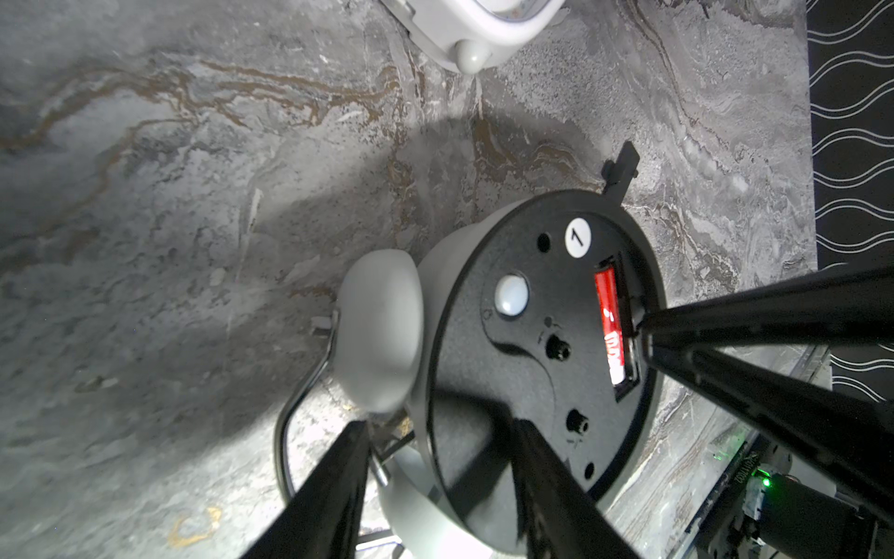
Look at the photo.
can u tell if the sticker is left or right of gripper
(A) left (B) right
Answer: (B) right
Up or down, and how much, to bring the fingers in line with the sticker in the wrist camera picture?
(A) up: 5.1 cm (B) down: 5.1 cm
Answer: (A) up: 5.1 cm
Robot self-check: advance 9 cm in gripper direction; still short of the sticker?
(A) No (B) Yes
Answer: (A) No
